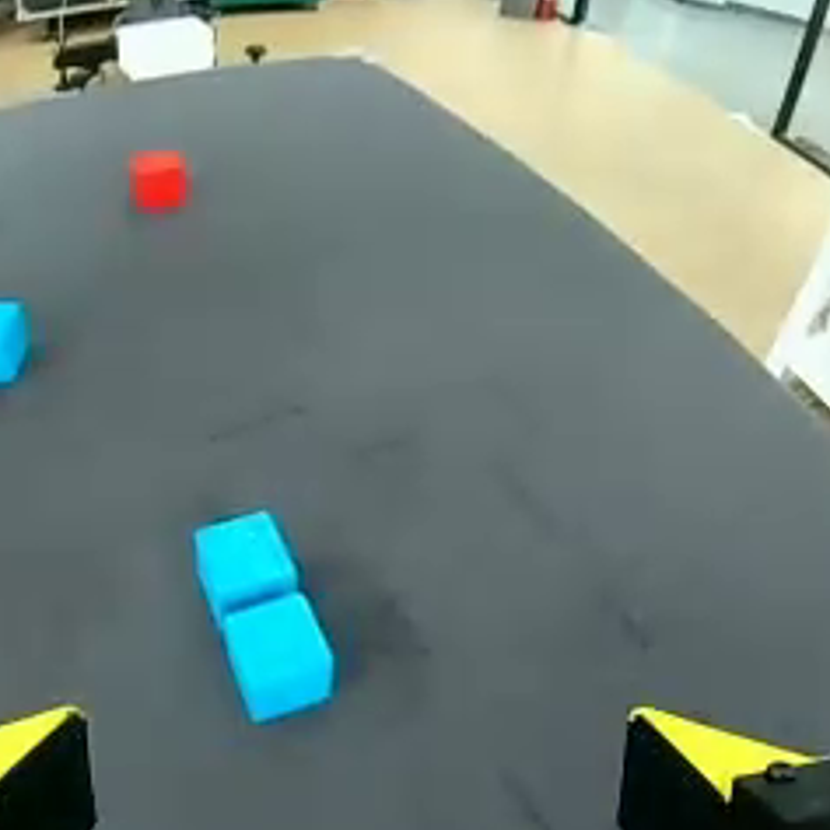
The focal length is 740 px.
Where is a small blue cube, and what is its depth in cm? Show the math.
Pixel: (278, 653)
Edges: (237, 672), (326, 642)
Apparent size = sqrt((326 - 237)^2 + (672 - 642)^2) = 94 px
Physical size ≈ 3.1 cm
Distance = focal length * physical size / apparent size = 740 * 3.1 / 94 = 24.4 cm
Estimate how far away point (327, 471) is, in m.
0.332
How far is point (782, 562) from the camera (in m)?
0.321
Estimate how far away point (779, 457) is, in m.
0.371
